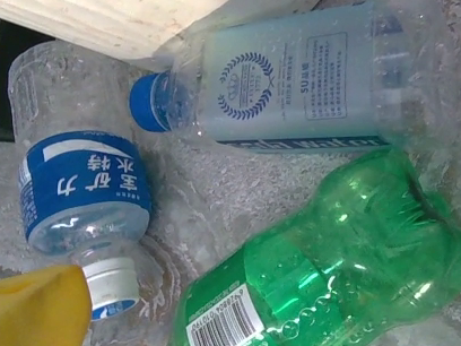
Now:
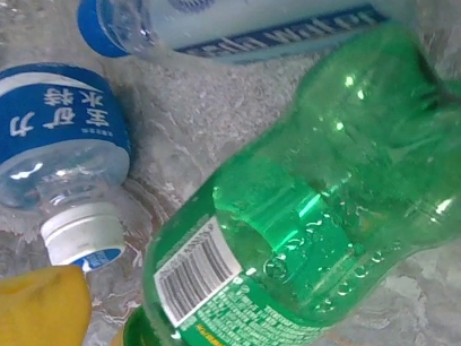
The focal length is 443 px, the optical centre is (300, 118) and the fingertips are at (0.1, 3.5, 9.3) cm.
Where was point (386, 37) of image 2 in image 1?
[390, 163]
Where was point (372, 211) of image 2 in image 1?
[367, 292]
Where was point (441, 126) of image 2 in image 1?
[423, 235]
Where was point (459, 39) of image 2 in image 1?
[440, 157]
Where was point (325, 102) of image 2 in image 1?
[340, 205]
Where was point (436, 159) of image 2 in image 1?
[418, 258]
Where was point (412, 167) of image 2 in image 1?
[401, 262]
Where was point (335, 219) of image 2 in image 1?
[339, 296]
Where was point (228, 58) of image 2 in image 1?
[256, 150]
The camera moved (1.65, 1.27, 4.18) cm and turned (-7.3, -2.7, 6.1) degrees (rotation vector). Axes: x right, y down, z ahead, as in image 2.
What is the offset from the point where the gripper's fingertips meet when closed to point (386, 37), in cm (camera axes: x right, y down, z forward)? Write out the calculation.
In image 1: (390, 163)
Lens distortion: small
With the camera's turn undone = (390, 163) rotated by (7.3, 2.7, -6.1) degrees = (413, 96)
Parallax in y = 96 - 37 = 59 px
Pixels from centre = 96 - 118 = -22 px
Depth = (focal length * move down - pixels from centre * move ahead) / parallax = (443 * 1.27 - (-22) * 4.18) / 59 = (562.61 - (-91.96)) / 59 = 654.57 / 59 = 11.1 cm
Right of the camera = (x - centre x) * depth / focal length = (386 - 300) * 11.1 / 443 = 2.2 cm
Down from the camera = (y - centre y) * depth / focal length = (37 - 118) * 11.1 / 443 = -2.0 cm
From the fingertips = (right, down, depth) - fingertips = (2.2, -2.0, 11.1) - (0.1, 3.5, 9.3) = (2.1, -5.5, 1.8) cm
Would closing now pinch that exact spot? no
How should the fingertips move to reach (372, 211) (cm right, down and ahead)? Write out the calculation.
In image 1: (367, 292)
Lens distortion: small
With the camera's turn undone = (367, 292) rotated by (7.3, 2.7, -6.1) degrees = (400, 222)
Parallax in x = 400 - 372 = 28 px
Pixels from centre = 400 - 300 = 100 px
Depth = (focal length * move right - pixels from centre * move ahead) / parallax = (443 * 1.65 - 100 * 4.18) / 28 = (730.95 - 418) / 28 = 312.95 / 28 = 11.2 cm
Right of the camera = (x - centre x) * depth / focal length = (372 - 300) * 11.2 / 443 = 1.8 cm
Down from the camera = (y - centre y) * depth / focal length = (211 - 118) * 11.2 / 443 = 2.4 cm
From the fingertips = (right, down, depth) - fingertips = (1.8, 2.4, 11.2) - (0.1, 3.5, 9.3) = (1.7, -1.1, 1.9) cm
Would closing now pinch that exact spot? no
